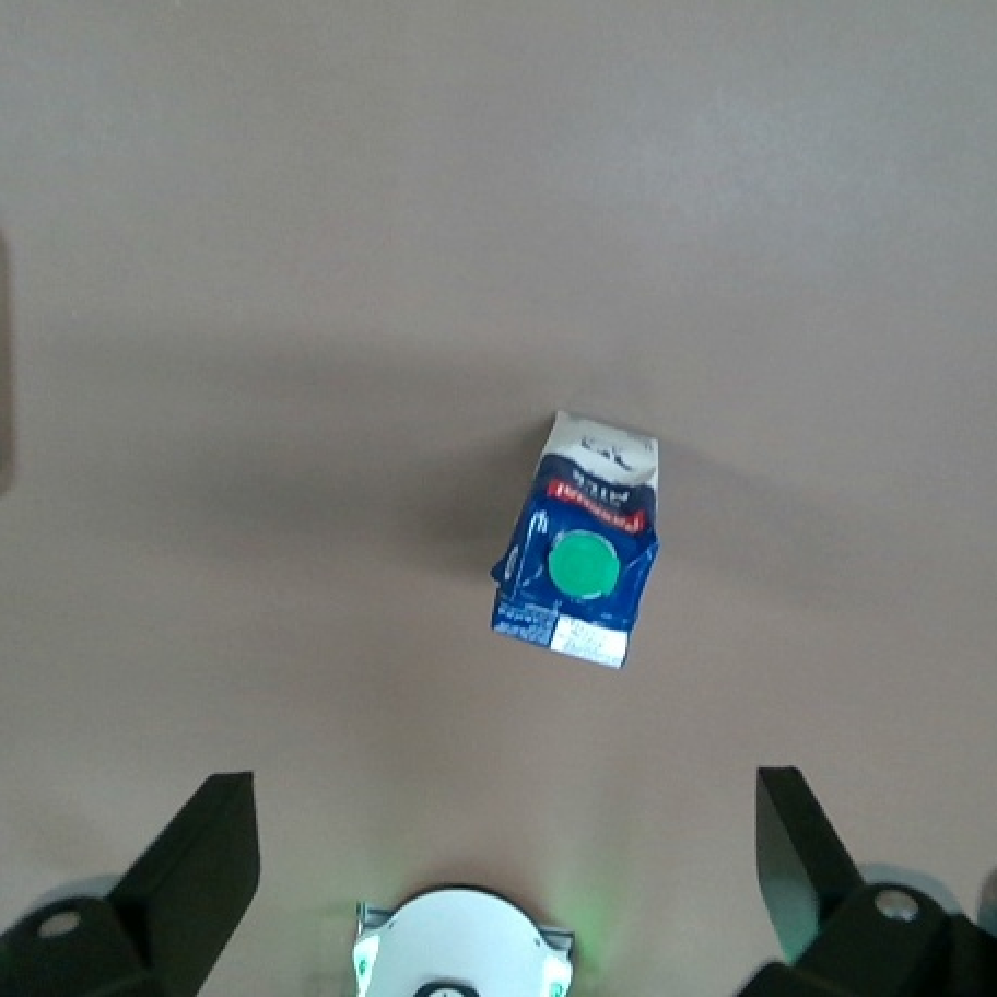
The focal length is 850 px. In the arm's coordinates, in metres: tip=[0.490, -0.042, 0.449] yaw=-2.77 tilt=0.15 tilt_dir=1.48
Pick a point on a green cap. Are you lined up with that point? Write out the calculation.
Green cap: at (584, 565)
Spot straight below the gripper: (582, 403)
Gap right in the image ~ 0.008 m
Gap up in the image ~ -0.047 m
Image right, in the arm's axes = (cos(yaw), sin(yaw)) = (cos(-2.77), sin(-2.77)) = (-0.932, -0.363)
Image up, in the arm's axes = (-sin(yaw), cos(yaw)) = (0.363, -0.932)
Move = gap right * image right + gap up * image up = 0.008 * (-0.932, -0.363) + (-0.047) * (0.363, -0.932) = (-0.025, 0.041) m
Goal = tip + move = (0.490, -0.042) + (-0.025, 0.041) = (0.465, -0.001) m
Distance to move = sqrt((-0.025)**2 + 0.041**2) = 0.048 m
Lined up (within 0.02 m)? 0.048 >= 0.02, so no
